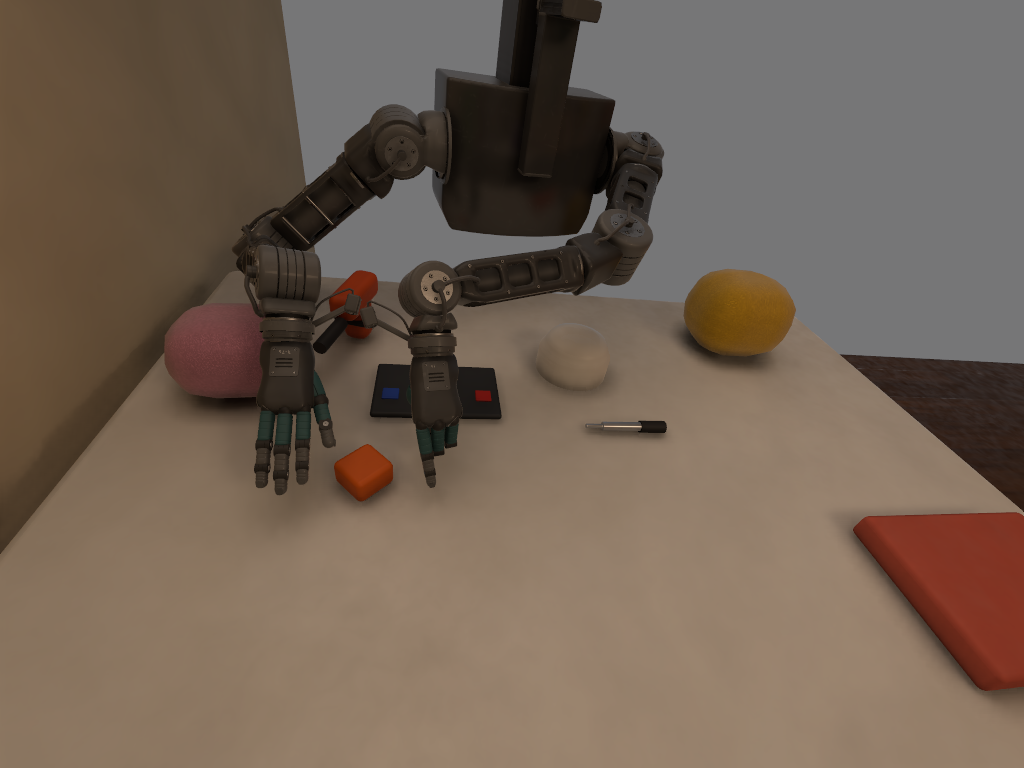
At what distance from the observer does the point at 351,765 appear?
40.2 cm

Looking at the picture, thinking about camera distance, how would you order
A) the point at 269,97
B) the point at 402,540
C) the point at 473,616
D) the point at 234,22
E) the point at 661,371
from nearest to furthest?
1. the point at 473,616
2. the point at 402,540
3. the point at 661,371
4. the point at 234,22
5. the point at 269,97

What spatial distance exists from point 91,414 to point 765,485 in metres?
1.082

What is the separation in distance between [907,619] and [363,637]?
2.261ft

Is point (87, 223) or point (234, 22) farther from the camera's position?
point (234, 22)

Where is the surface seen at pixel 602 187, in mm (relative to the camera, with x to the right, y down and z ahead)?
(191, -416, 952)

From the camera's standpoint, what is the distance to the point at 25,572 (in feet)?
1.596

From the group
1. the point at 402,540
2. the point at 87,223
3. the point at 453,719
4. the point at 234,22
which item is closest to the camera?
the point at 453,719

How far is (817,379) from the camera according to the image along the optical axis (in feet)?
3.397

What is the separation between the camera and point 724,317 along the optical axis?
0.956 meters

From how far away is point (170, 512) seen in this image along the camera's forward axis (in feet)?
1.847

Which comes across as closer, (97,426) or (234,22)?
(97,426)

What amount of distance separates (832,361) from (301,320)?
1.191 m

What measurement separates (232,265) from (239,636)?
1017 mm

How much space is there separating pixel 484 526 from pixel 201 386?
46.4 centimetres

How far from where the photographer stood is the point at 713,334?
0.984 m

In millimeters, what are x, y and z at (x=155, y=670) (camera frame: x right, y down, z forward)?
(-345, 277, 435)

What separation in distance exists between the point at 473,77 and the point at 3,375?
2.715ft

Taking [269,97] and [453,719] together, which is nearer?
[453,719]

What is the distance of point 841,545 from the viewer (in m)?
0.671

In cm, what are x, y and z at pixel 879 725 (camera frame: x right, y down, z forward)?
(39.8, 37.0, 48.8)

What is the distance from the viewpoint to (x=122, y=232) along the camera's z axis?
756 millimetres

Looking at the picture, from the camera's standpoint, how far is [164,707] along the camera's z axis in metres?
0.415
